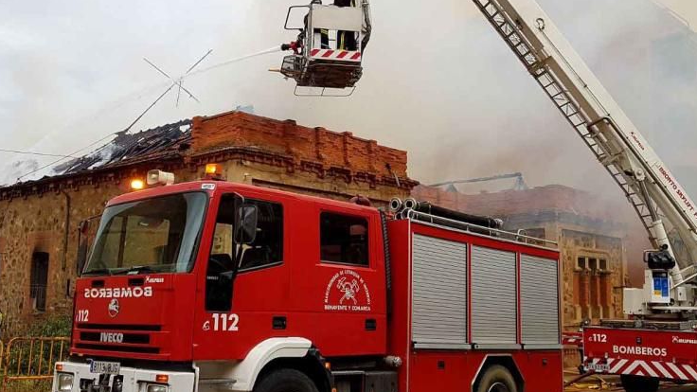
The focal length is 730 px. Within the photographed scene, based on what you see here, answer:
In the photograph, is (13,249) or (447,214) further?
(13,249)

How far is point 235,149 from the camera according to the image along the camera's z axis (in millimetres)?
13547

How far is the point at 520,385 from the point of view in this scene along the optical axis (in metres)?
9.20

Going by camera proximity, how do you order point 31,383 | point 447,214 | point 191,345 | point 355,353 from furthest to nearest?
point 31,383
point 447,214
point 355,353
point 191,345

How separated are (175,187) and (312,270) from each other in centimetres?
149

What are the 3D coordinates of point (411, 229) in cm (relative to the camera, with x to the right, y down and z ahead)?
(67, 36, 776)

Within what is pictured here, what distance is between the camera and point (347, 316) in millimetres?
7195

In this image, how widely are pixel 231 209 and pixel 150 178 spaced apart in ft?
4.29

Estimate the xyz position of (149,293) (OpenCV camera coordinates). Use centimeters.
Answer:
(-164, 80, 610)

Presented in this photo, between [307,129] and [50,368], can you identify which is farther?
[307,129]

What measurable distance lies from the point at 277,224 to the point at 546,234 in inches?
600

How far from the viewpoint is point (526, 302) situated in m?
9.39

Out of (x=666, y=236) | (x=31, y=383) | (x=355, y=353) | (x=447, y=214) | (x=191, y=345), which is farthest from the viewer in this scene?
(x=666, y=236)

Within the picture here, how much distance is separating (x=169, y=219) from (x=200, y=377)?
1419 millimetres

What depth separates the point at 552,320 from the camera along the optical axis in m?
9.88

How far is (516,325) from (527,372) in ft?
2.13

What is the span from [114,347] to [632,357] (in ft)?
30.0

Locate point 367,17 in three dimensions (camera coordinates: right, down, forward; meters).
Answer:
(0.32, -2.95, 12.07)

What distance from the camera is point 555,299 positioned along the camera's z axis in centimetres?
1004

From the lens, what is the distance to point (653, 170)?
13428mm

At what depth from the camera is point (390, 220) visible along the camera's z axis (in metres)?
7.92

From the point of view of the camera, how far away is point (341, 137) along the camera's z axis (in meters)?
15.7

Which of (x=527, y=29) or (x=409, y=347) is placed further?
(x=527, y=29)
